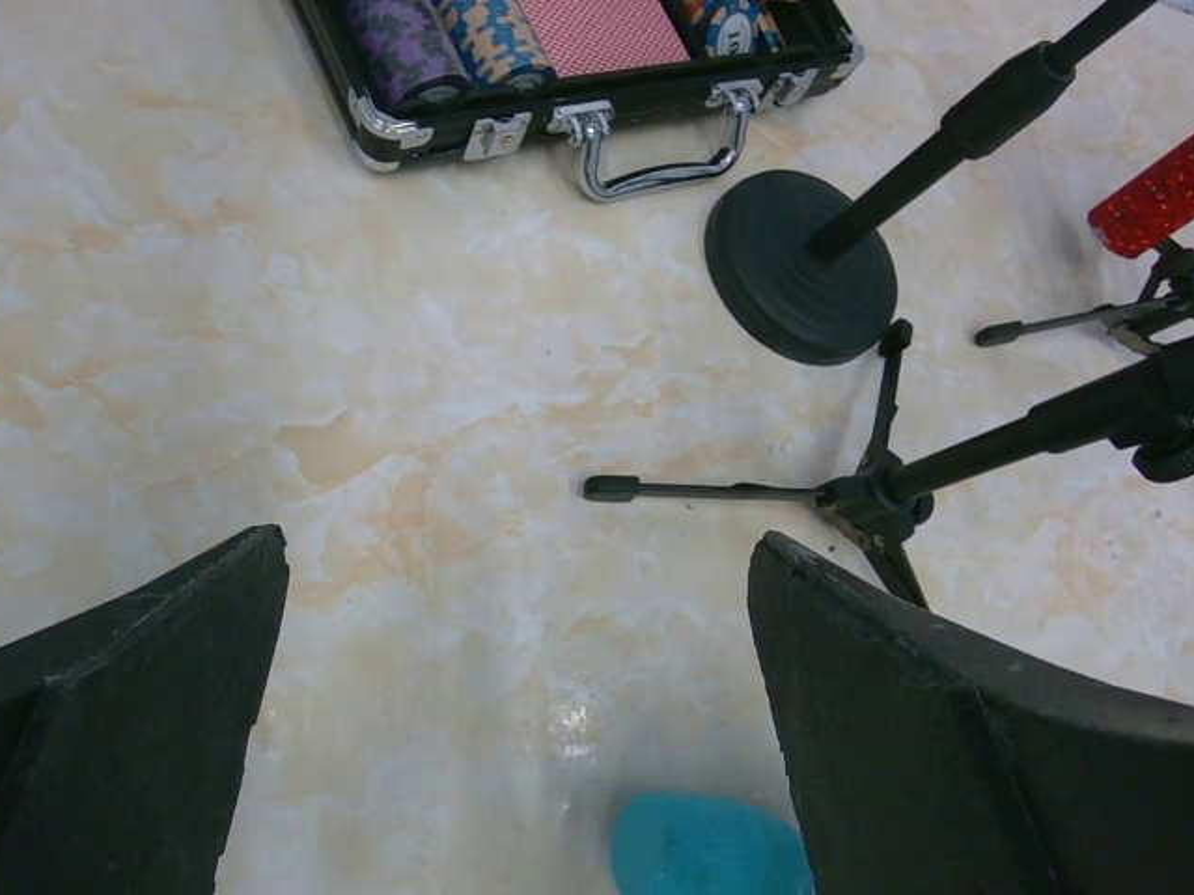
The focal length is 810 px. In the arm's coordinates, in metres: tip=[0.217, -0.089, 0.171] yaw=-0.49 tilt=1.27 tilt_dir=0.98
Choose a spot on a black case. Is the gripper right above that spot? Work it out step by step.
Black case: pixel (504, 120)
Going straight down, the gripper lands at: (371, 660)
Offset right in the image ~ 0.035 m
Offset up in the image ~ 0.224 m
Image right, in the arm's axes = (cos(yaw), sin(yaw)) = (cos(-0.49), sin(-0.49)) = (0.882, -0.471)
Image up, in the arm's axes = (-sin(yaw), cos(yaw)) = (0.471, 0.882)
Move = offset right * image right + offset up * image up = 0.035 * (0.882, -0.471) + 0.224 * (0.471, 0.882) = (0.136, 0.181) m
New position = tip + move = (0.217, -0.089) + (0.136, 0.181) = (0.353, 0.092) m
Distance to move = sqrt(0.136**2 + 0.181**2) = 0.226 m
Lined up (within 0.02 m)? 0.226 >= 0.02, so no
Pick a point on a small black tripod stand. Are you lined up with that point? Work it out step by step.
Small black tripod stand: pixel (1137, 409)
Going straight down, the gripper lands at: (371, 660)
Offset right in the image ~ 0.205 m
Offset up in the image ~ 0.065 m
Image right, in the arm's axes = (cos(yaw), sin(yaw)) = (cos(-0.49), sin(-0.49)) = (0.882, -0.471)
Image up, in the arm's axes = (-sin(yaw), cos(yaw)) = (0.471, 0.882)
Move = offset right * image right + offset up * image up = 0.205 * (0.882, -0.471) + 0.065 * (0.471, 0.882) = (0.211, -0.039) m
New position = tip + move = (0.217, -0.089) + (0.211, -0.039) = (0.428, -0.128) m
Distance to move = sqrt(0.211**2 + (-0.039)**2) = 0.215 m
Lined up (within 0.02 m)? 0.215 >= 0.02, so no
